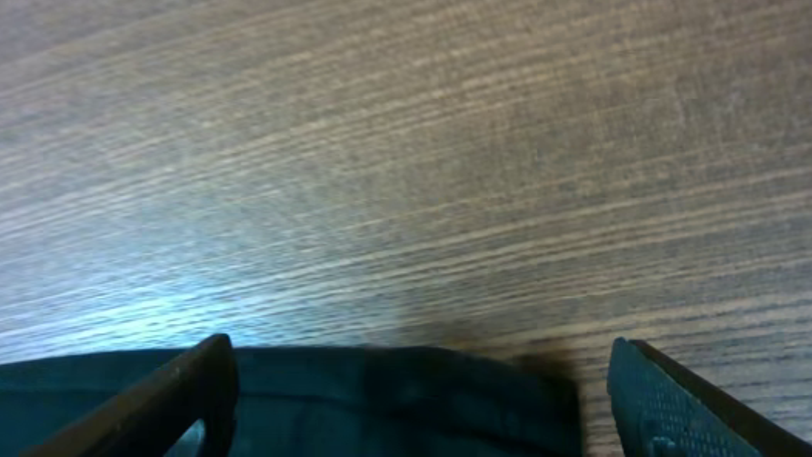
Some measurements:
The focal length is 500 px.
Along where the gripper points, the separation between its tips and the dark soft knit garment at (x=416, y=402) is 0.014m.
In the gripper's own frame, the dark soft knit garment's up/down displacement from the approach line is 0.027m down.
